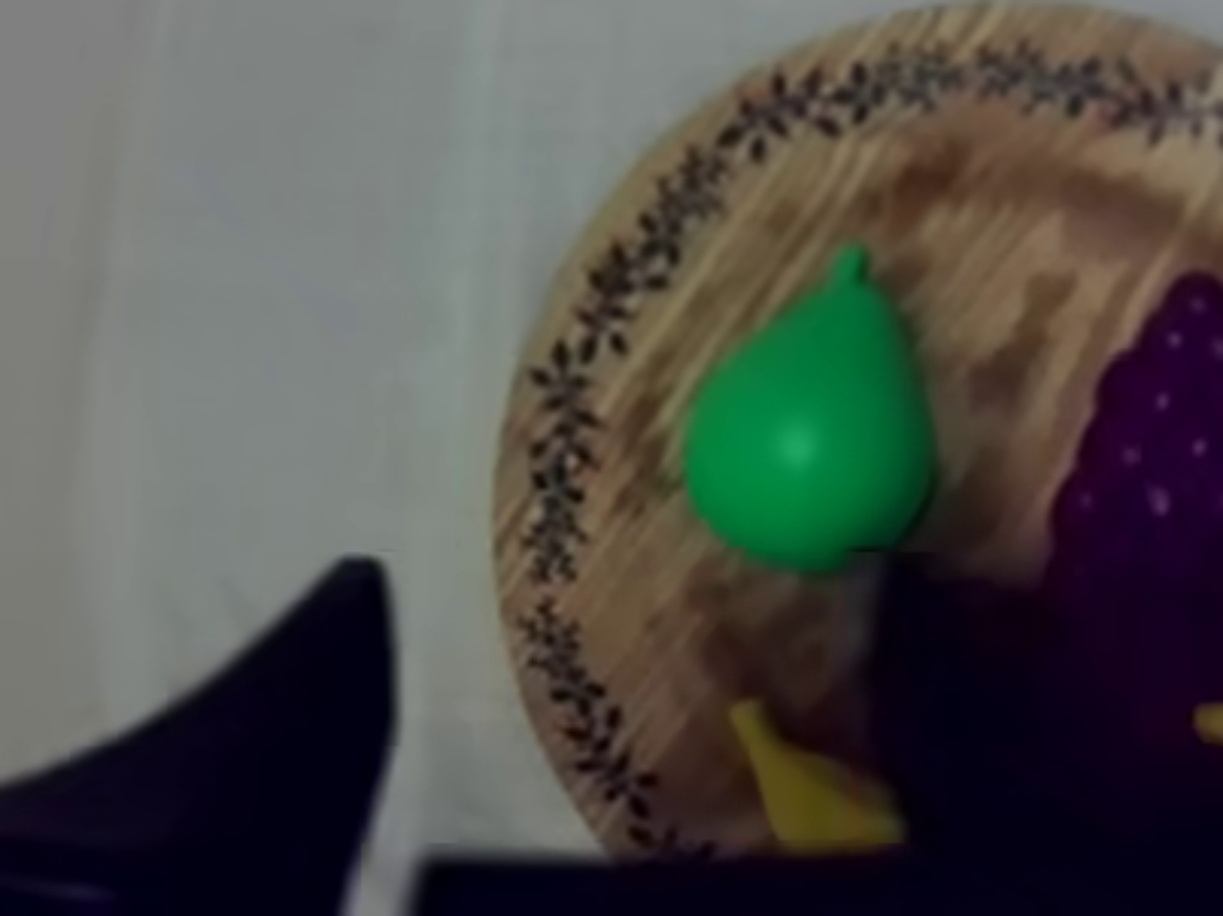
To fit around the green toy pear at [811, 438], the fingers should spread 2.9 inches.
